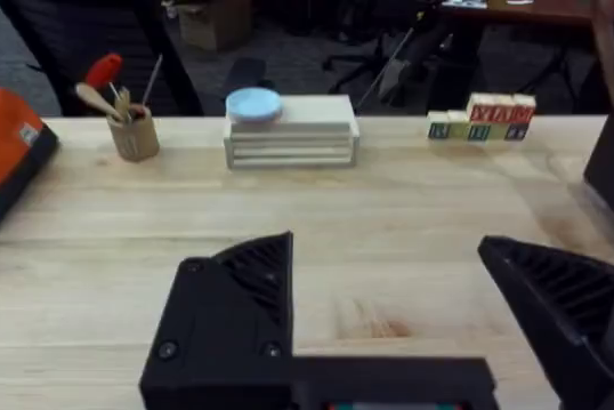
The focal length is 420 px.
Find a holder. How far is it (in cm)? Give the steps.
Location: (134, 135)
Edge pixels: (113, 140), (153, 127)
Apparent span = √((153 − 113)² + (140 − 127)²) = 42 px
True span ≈ 5.7 cm
Depth = focal length × true span / apparent span = 420 × 5.7 / 42 = 57.0 cm
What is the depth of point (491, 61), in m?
2.88
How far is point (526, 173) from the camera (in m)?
0.59
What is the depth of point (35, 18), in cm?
96.0
